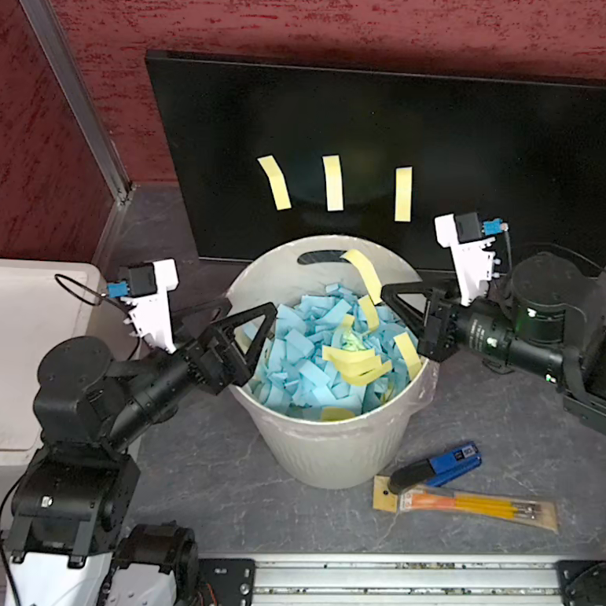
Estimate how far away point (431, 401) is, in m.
0.674
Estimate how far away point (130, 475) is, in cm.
49.9
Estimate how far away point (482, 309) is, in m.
0.550
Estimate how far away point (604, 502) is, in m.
0.838
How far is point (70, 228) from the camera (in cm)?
107.6
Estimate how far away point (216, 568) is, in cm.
76.6
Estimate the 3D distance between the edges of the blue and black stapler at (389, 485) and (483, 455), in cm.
15.1
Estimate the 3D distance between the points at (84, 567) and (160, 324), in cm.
20.6
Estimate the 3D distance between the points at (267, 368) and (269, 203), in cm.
21.7
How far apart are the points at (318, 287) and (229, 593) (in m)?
0.417
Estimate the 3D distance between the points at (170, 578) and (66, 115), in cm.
82.6
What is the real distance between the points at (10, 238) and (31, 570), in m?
0.607
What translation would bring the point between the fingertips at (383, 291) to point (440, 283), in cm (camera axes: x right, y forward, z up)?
5.5, -5.5, 1.4
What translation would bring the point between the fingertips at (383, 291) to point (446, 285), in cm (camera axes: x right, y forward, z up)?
6.2, -5.6, 1.2
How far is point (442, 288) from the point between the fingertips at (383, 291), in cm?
8.5
